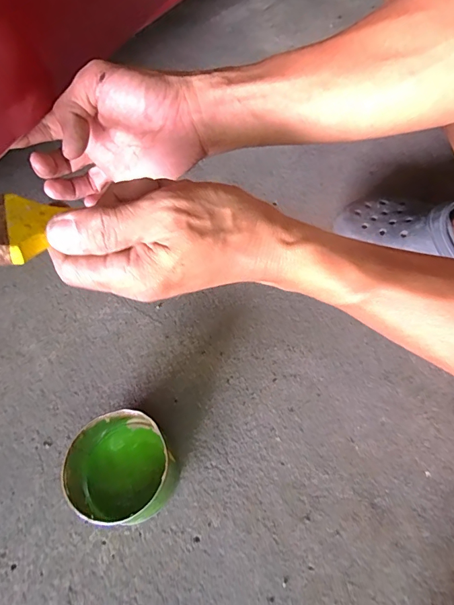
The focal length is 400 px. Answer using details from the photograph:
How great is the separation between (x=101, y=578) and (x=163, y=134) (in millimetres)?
416

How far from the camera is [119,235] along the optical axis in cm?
20.6

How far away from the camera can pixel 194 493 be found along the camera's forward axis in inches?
16.68

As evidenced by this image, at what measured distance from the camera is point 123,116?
28.4 centimetres

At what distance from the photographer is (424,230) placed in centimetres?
48.6

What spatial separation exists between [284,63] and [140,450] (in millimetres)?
409

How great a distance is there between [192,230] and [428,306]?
12.7cm

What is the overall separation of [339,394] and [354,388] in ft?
0.064

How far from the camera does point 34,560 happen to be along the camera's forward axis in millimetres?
406

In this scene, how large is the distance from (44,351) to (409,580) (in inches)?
18.81

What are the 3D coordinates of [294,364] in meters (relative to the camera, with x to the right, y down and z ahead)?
(0.082, 0.075, 0.484)

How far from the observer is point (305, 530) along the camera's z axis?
0.401 meters

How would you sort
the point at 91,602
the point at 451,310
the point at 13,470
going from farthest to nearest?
the point at 13,470, the point at 91,602, the point at 451,310

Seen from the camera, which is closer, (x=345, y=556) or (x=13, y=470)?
(x=345, y=556)

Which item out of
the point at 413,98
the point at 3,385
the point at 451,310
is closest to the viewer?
the point at 451,310

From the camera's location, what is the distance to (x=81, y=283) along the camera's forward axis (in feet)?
0.739

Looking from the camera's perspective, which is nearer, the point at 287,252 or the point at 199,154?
the point at 287,252

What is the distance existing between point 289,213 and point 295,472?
1.190 ft

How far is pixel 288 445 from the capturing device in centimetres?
44.0

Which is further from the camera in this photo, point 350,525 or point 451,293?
point 350,525

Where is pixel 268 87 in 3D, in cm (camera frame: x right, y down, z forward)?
(2.9, -15.1, 27.4)

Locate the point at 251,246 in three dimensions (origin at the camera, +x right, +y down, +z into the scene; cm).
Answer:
(1.4, -3.2, 22.2)

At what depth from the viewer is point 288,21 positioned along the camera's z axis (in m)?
0.877
